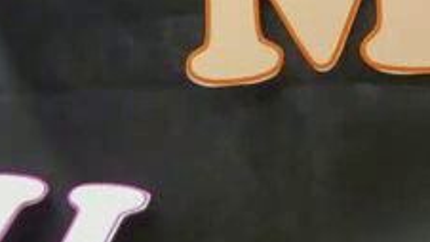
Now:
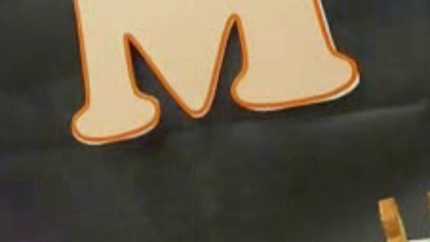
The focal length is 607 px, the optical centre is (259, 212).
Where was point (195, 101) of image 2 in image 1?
[321, 55]
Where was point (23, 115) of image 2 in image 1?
[129, 50]
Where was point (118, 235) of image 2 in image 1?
[216, 184]
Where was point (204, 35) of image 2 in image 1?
out of view
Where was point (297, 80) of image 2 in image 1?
out of view
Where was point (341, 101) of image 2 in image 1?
out of view
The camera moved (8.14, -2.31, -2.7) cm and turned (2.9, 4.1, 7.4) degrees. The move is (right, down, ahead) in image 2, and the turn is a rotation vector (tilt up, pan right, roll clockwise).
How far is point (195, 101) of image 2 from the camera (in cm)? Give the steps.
Same point in image 1: (321, 55)
Lens distortion: too large to triangulate
Estimated depth ≈ 77.2 cm
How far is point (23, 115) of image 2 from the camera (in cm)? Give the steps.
Same point in image 1: (129, 50)
Lens distortion: too large to triangulate
Estimated depth ≈ 82.8 cm
